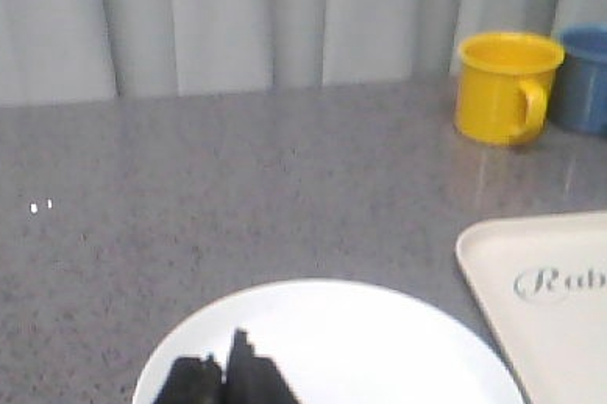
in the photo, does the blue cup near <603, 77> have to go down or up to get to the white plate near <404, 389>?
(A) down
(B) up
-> (A) down
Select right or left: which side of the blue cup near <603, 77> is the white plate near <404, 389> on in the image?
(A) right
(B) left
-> (B) left
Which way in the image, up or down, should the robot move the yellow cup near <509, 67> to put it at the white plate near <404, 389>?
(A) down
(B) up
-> (A) down
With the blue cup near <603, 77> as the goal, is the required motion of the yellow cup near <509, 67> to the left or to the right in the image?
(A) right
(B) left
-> (A) right
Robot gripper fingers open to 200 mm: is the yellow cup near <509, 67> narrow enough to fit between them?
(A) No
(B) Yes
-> (B) Yes
